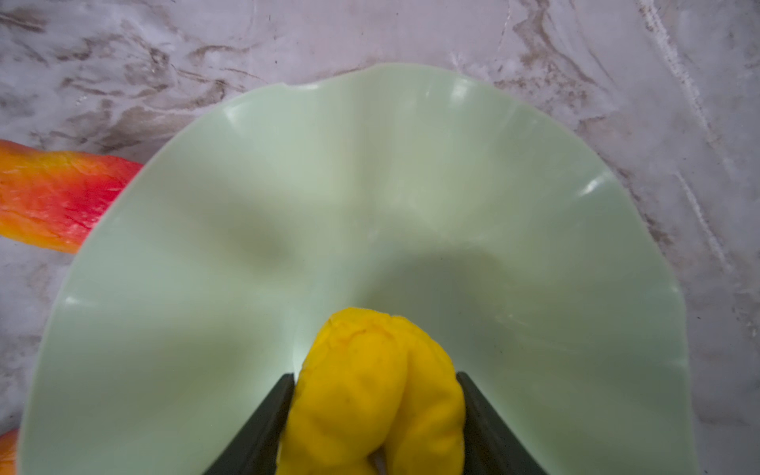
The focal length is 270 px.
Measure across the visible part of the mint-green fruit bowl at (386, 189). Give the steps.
Real size ~ 19.8 cm
Edge pixels: (71, 269), (669, 269)
Size in the image = 669 - 71 = 598 px
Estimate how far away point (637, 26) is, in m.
0.17
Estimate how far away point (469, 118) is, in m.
0.10
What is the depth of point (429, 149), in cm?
10.8
